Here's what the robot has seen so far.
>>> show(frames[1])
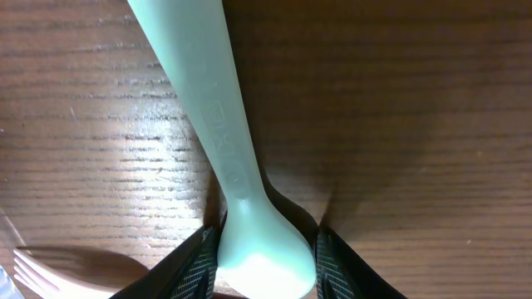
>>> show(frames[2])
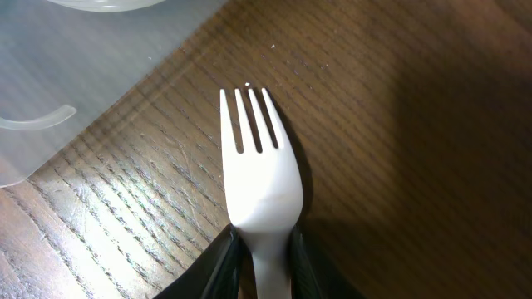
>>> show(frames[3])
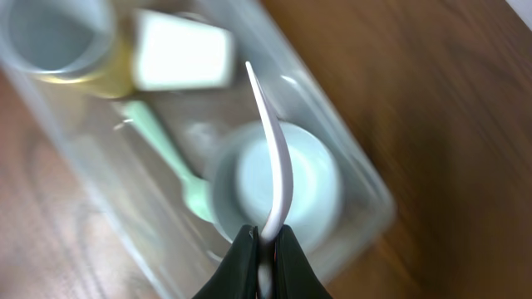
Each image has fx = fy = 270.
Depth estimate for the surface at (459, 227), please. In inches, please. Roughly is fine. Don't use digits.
Thirteen inches
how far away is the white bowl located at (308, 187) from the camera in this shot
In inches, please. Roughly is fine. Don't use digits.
Ten inches
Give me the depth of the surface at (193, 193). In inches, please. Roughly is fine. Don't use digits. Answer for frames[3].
Eleven inches
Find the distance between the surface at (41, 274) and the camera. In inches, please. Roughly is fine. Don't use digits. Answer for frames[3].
Eleven inches
